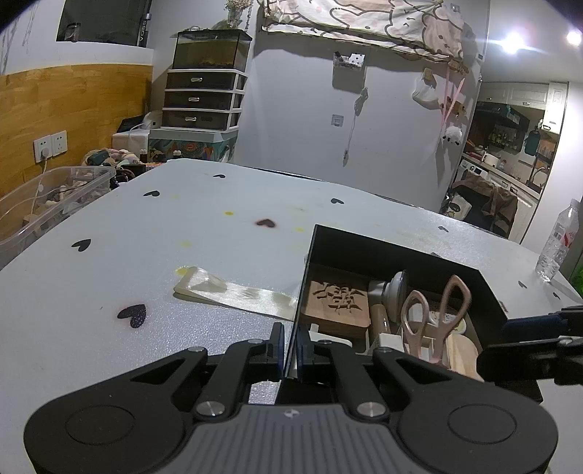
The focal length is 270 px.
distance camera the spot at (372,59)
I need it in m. 0.968 meters
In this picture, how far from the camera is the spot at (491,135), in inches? 101.5 inches
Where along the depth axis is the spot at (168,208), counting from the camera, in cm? 39.7 centimeters
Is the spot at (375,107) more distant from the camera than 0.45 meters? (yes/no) Yes
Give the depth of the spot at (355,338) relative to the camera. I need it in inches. 9.4 inches
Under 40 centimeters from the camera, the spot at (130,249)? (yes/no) Yes
